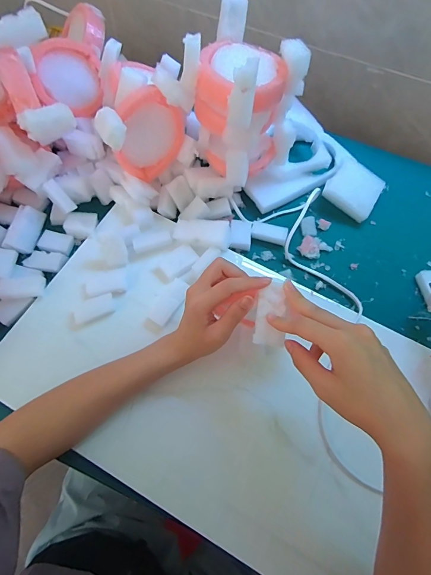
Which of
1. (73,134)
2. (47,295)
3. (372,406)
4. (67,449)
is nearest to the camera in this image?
(372,406)

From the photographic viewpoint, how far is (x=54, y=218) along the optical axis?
1.547ft

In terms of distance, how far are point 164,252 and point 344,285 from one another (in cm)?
24.6

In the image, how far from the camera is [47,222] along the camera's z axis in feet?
1.542

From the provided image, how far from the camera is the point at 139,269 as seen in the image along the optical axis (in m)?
0.444

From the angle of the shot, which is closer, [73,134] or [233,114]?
[233,114]

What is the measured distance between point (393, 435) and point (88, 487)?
0.467m

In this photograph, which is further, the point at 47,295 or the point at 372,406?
the point at 47,295

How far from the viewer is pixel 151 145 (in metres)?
0.445

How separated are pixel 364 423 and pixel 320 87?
638 mm

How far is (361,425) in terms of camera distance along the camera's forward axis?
0.234 m

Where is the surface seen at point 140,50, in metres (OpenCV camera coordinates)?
(-0.159, -0.502, 0.716)

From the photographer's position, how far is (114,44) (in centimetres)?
44.5

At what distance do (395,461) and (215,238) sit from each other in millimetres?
301

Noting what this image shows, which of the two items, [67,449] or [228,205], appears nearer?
[67,449]

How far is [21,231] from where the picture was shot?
45.0cm

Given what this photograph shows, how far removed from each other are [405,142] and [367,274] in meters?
0.375

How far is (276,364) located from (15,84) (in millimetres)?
432

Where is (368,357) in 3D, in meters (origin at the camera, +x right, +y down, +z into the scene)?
(0.106, 0.048, 0.235)

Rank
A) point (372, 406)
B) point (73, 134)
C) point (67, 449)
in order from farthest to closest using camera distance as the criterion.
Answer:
point (73, 134), point (67, 449), point (372, 406)

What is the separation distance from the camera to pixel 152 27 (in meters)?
0.664

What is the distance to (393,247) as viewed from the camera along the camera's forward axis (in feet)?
1.589

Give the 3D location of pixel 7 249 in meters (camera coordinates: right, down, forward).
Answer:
(-0.269, -0.049, 0.437)
